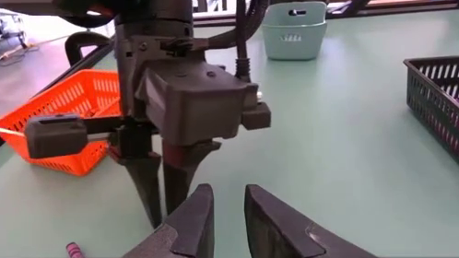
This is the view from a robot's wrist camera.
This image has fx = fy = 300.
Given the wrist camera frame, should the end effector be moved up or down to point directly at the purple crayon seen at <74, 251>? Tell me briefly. Down, in its own frame.
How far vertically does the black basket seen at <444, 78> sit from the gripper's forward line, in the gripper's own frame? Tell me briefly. Should be 1.3 cm up.
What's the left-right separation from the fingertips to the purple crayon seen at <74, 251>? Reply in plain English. 12.0 cm left to line up with the purple crayon seen at <74, 251>.
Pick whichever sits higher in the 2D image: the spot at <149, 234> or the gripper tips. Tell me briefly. The gripper tips are higher in the 2D image.
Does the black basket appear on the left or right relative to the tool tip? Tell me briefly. Right!
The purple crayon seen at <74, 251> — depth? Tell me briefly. Approximately 25.5 cm.
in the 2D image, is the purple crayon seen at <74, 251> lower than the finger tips Yes.
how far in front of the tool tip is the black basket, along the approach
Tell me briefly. 25.5 cm in the pointing direction.
